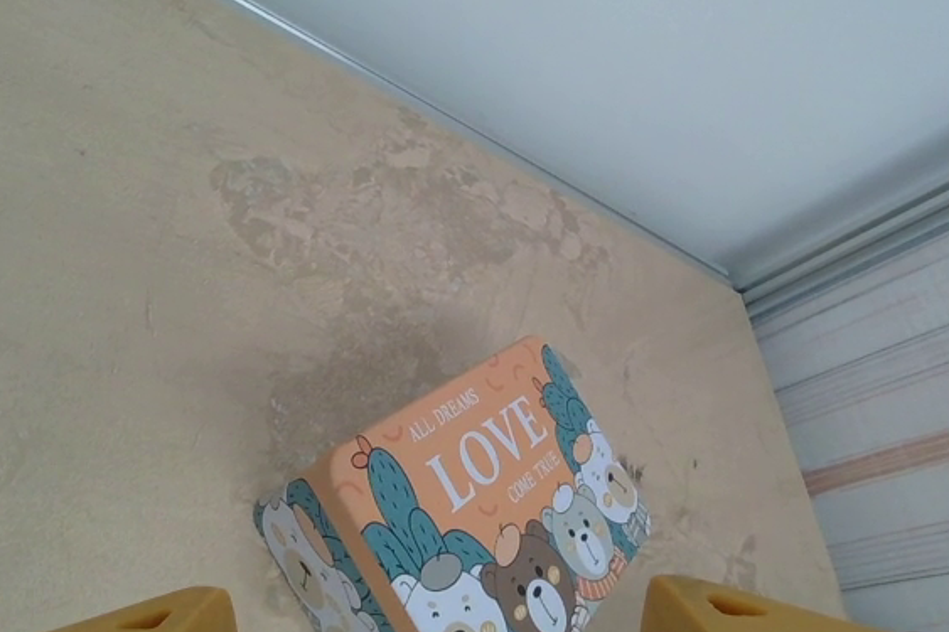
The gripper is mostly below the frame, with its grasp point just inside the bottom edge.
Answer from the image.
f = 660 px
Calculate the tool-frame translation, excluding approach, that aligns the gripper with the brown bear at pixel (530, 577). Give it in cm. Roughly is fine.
Shift 4 cm to the right and 14 cm down.
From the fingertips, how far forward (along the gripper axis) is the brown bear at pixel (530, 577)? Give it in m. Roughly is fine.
Roughly 0.15 m ahead of the tips.
